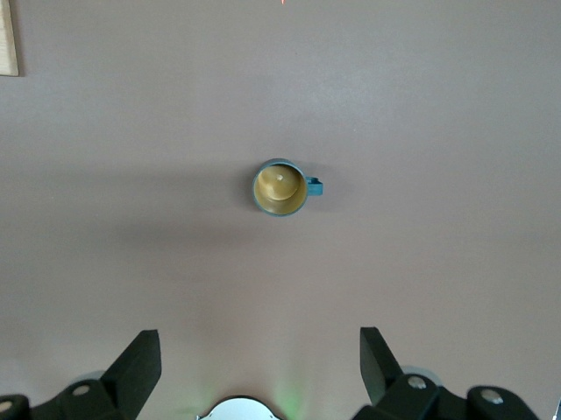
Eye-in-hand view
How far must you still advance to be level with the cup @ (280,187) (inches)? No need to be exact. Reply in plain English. Around 17 in forward.
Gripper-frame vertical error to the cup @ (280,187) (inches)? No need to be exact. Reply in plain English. You'd move 2 in up.
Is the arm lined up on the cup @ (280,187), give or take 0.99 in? No
